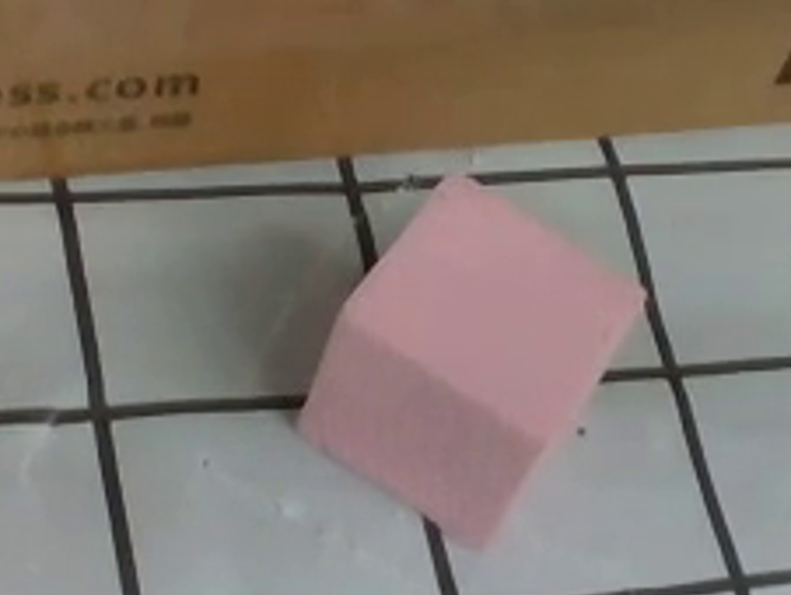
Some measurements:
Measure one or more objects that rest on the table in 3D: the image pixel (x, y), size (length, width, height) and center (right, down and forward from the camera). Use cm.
1. pink cube: [481, 337]; [3.6, 3.5, 3.7]; [1.1, 1.3, 32.8] cm

